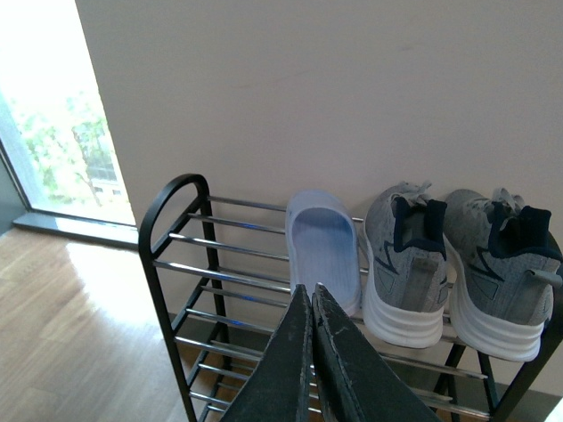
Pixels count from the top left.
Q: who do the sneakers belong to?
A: can't tell from the photo
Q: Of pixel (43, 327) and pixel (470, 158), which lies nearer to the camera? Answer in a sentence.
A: Checking pixel (43, 327) against pixel (470, 158), the one with less depth is pixel (470, 158).
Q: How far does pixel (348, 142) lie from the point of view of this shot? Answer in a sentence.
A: The estimated depth of pixel (348, 142) from the camera is 524 mm.
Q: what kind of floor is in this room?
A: a light wood-look floor
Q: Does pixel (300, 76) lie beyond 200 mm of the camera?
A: yep
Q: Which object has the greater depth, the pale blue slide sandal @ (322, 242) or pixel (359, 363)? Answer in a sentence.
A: Comparing how far the pale blue slide sandal @ (322, 242) and pixel (359, 363) are from the camera, the farther is the pale blue slide sandal @ (322, 242).
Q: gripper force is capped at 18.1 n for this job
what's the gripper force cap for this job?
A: the gripper force is capped at 18.1 n.
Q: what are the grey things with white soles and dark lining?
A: a pair of sneakers
